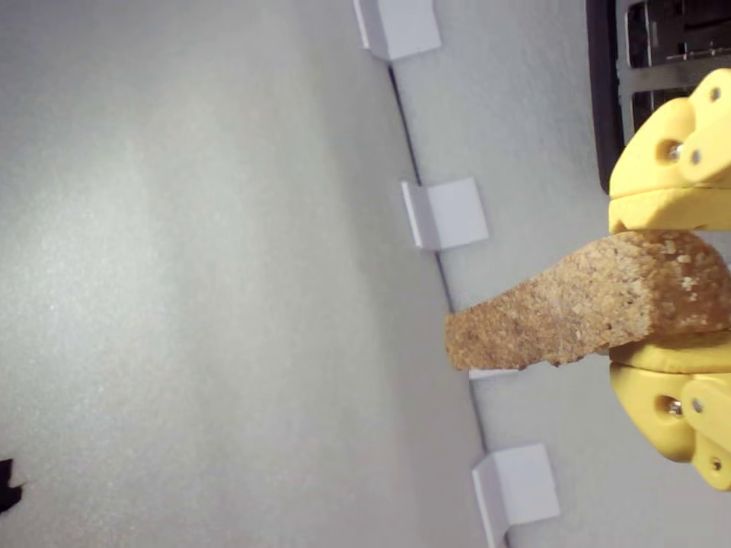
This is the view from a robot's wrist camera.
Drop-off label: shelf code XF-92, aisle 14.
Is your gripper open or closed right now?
My gripper is closed around a brown item.
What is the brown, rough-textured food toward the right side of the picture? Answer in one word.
Bread
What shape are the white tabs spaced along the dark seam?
The white tabs are roughly rectangular.
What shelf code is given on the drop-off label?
The shelf code is XF-92.
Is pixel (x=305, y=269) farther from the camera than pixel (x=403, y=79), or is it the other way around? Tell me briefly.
That would be pixel (x=403, y=79).
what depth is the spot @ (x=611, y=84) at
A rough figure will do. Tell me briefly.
564 mm from the camera.
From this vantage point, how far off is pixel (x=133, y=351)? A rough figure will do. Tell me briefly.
Its depth is about 373 mm.
